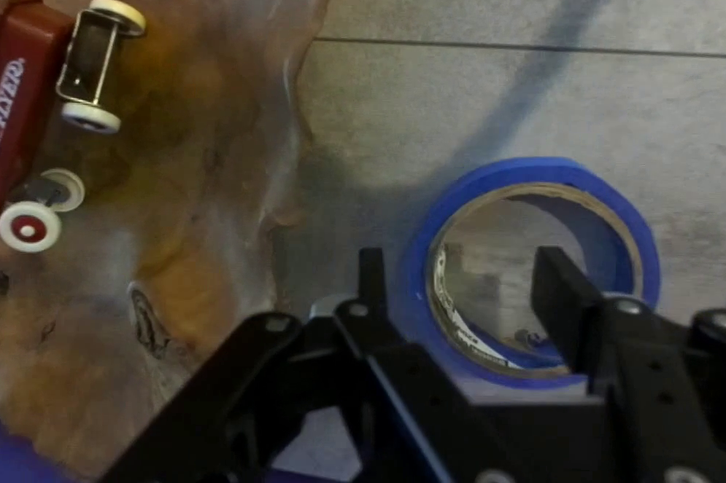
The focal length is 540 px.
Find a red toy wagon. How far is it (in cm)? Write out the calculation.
Position in the image: (46, 55)
Endpoints: (9, 245), (45, 5)
Size in pixels = sqrt((45 - 9)**2 + (245 - 5)**2) = 243 px
True size ~ 9.2 cm
Depth = focal length * true size / size in pixels = 540 * 9.2 / 243 = 20.4 cm
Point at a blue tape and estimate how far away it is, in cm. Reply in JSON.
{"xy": [525, 170], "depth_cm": 21.2}
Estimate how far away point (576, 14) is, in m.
0.20
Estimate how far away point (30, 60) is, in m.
0.19
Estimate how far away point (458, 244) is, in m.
0.23
